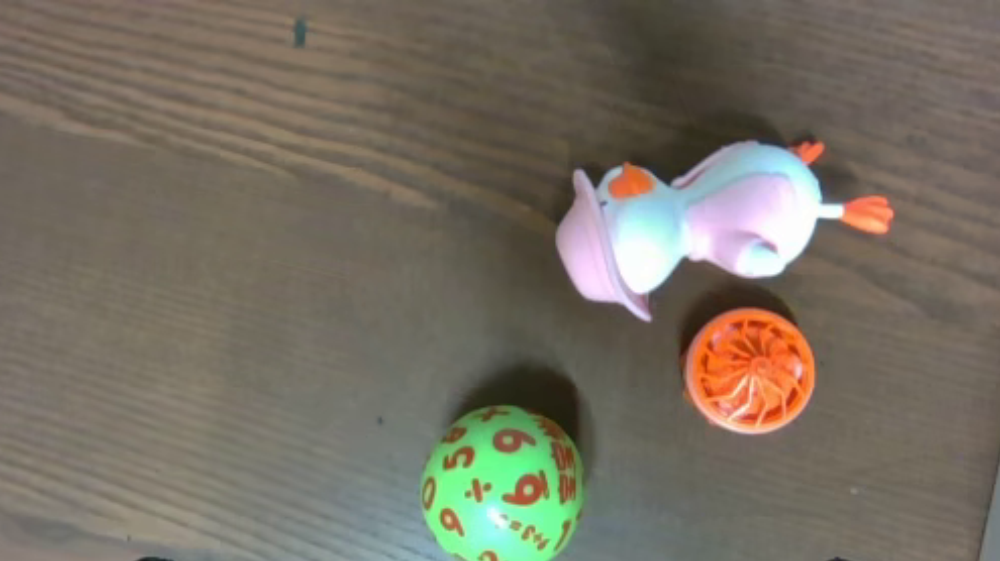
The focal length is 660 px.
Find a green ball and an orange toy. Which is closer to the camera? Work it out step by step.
Green ball: at (504, 485), depth ≈ 23.5 cm
Orange toy: at (750, 362), depth ≈ 26.9 cm
Depths: 23.5 < 26.9
Answer: green ball
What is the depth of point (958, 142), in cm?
29.4
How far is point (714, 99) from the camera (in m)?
0.305
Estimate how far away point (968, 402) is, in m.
0.286
